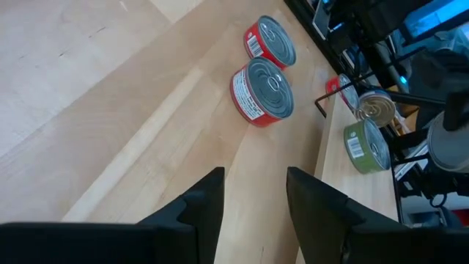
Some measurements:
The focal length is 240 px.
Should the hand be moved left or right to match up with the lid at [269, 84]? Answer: right
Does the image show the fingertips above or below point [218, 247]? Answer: above
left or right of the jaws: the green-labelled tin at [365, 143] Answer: right
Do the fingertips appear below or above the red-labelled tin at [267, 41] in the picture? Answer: below
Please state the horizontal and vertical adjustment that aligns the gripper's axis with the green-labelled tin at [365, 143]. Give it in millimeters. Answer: 175mm right; 73mm down
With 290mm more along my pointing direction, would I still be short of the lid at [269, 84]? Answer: nope
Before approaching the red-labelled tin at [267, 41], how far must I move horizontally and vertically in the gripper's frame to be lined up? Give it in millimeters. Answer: 34mm right; 65mm up
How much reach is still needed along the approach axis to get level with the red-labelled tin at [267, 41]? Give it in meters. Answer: 0.271m
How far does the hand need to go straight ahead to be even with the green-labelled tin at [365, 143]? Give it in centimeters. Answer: 22.1cm
